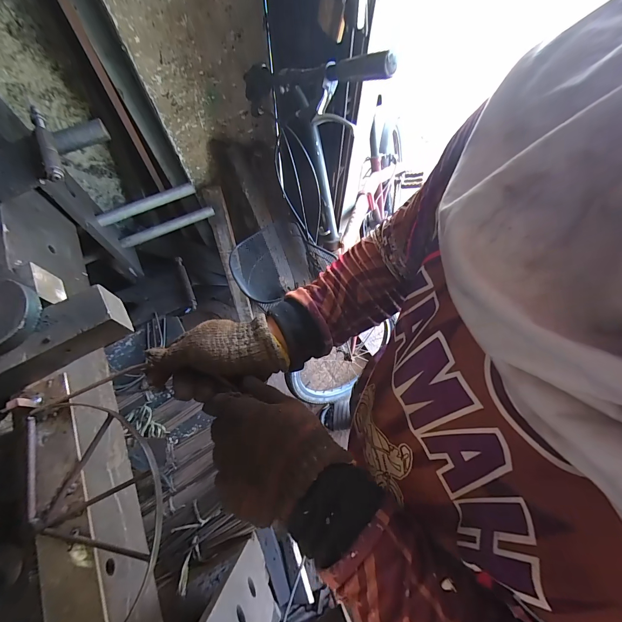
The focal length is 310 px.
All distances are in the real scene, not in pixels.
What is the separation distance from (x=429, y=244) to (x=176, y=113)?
766 millimetres

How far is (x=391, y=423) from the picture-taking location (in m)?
0.29

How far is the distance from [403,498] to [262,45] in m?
0.97

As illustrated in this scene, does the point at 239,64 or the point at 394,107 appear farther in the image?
the point at 394,107

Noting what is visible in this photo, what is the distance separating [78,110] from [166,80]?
277mm

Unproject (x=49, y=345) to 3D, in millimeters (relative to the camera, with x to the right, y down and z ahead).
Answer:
(-271, 36, 317)

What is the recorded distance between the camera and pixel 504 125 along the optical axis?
7.04 inches

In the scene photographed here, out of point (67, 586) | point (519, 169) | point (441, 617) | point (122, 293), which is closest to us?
point (519, 169)

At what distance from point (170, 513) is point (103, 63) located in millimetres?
1034

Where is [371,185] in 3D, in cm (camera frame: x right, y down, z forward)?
(24.2, -50.1, 122.0)

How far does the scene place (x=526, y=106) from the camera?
17.1cm

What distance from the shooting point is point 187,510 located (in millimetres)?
747

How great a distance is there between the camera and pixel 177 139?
803mm

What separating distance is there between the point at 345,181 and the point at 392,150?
30.51 inches

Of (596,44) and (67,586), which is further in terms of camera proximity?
(67,586)

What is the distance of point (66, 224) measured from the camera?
1.952 feet

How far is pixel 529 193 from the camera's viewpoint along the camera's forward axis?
5.91 inches

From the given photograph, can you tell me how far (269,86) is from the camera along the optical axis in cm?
71.6

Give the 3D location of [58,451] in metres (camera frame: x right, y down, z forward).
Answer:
(-0.261, 0.144, 0.315)

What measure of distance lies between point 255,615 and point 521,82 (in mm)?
741

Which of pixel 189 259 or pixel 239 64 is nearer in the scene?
pixel 239 64

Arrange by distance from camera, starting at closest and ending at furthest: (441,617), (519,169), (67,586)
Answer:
(519,169) < (441,617) < (67,586)

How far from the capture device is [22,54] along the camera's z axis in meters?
0.64
